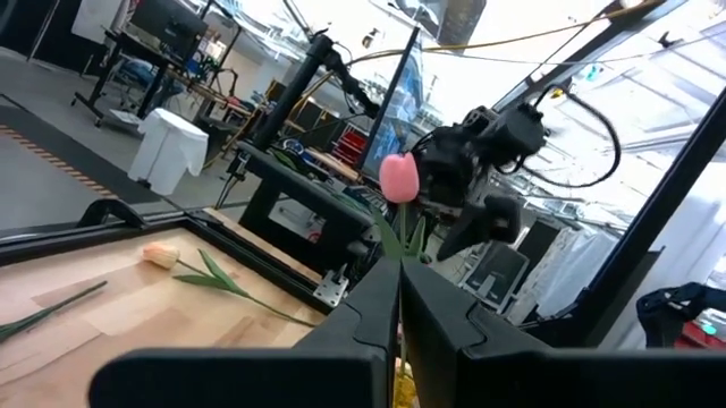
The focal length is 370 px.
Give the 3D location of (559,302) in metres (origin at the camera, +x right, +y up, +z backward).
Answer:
(1.999, -0.976, -3.769)

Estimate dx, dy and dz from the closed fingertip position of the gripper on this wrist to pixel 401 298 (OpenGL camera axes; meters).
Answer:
(-0.001, -0.004, 0.017)

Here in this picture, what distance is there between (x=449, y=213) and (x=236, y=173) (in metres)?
0.86

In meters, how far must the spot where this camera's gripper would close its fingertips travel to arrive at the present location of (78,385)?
0.35

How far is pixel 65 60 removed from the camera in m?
4.52

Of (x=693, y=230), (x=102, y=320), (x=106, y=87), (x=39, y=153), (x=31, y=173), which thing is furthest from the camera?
(x=106, y=87)

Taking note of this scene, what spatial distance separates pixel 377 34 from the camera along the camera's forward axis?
13.283ft

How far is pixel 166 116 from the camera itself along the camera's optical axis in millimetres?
3071

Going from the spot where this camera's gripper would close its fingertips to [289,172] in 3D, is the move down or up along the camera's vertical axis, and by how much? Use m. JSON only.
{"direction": "up", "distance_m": 0.121}

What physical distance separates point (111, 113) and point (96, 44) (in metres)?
1.38

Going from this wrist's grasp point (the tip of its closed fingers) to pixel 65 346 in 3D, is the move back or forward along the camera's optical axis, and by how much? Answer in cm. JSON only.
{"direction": "forward", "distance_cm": 22.9}

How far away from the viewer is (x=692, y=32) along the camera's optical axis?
7.431 ft

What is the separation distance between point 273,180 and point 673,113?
3.83 meters

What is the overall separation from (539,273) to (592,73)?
2166mm

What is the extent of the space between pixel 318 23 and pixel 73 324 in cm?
443.6

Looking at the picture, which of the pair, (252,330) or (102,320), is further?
(252,330)

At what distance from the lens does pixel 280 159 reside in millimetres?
1163

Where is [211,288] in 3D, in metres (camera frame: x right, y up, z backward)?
(-0.238, -0.125, -0.563)

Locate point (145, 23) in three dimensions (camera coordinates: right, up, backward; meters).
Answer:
(-2.295, 1.922, -3.782)

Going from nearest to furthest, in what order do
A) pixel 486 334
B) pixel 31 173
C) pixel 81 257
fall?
pixel 486 334
pixel 81 257
pixel 31 173

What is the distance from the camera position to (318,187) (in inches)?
42.70

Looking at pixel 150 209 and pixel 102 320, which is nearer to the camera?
pixel 102 320

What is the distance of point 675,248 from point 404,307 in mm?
4495

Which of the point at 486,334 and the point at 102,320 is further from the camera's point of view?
the point at 102,320

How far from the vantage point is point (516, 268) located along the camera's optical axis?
399.3 cm

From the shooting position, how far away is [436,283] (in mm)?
85

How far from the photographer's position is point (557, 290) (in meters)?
3.85
